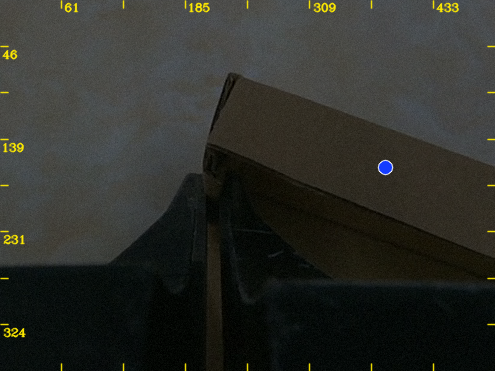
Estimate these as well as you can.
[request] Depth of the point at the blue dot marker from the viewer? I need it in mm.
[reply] 139 millimetres
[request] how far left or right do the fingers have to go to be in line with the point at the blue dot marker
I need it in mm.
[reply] 51 millimetres to the right
